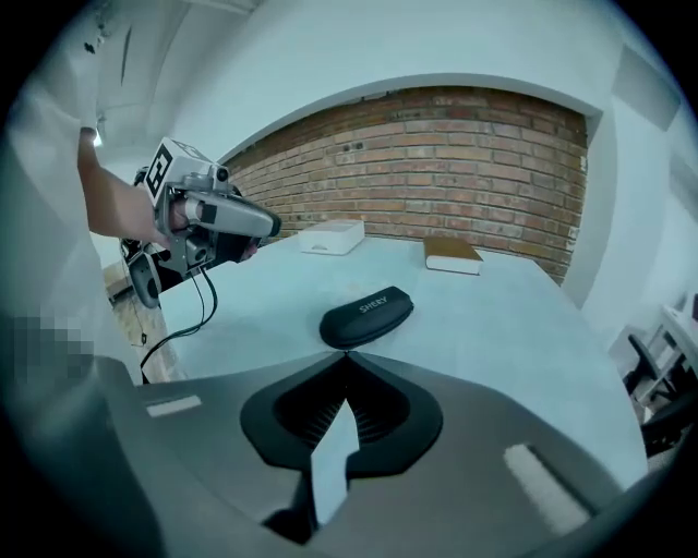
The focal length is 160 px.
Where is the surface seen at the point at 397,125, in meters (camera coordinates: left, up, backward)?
(-0.203, 0.647, -0.562)

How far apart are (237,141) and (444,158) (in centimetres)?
132.1

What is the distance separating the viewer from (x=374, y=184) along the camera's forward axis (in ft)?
2.398

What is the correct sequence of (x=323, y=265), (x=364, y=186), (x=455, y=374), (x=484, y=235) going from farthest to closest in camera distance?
(x=364, y=186) → (x=484, y=235) → (x=323, y=265) → (x=455, y=374)

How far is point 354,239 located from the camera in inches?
25.74

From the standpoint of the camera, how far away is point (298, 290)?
40.0cm

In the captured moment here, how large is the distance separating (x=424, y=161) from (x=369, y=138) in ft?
0.921

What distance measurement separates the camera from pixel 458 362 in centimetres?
19.9

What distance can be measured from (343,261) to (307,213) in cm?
60.8

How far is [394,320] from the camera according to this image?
245 mm

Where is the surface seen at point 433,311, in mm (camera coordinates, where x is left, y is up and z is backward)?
(-163, -74, -302)

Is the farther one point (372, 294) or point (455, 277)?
point (455, 277)

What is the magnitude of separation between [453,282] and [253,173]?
1.475 m

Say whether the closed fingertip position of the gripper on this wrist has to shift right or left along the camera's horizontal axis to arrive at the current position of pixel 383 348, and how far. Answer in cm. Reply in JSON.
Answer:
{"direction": "right", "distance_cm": 5.7}

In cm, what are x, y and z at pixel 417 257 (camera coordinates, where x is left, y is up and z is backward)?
(-22.5, 5.5, -53.7)

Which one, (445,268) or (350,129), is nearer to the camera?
(445,268)

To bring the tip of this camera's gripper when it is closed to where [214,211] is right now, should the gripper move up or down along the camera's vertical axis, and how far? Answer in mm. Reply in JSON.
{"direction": "up", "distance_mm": 112}

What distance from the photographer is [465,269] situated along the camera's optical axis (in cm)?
41.6

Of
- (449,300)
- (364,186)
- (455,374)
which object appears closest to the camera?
(455,374)

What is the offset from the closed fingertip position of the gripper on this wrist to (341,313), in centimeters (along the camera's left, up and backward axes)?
(0.6, -0.6, -13.5)

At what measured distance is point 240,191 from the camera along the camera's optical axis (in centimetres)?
122.7

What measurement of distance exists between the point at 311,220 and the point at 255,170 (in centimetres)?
67.0

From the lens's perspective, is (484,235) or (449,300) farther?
(484,235)

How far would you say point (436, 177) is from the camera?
0.593 m

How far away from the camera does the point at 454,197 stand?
0.595 m

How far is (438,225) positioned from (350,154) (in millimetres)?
546

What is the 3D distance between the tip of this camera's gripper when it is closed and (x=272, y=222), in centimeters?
13.4
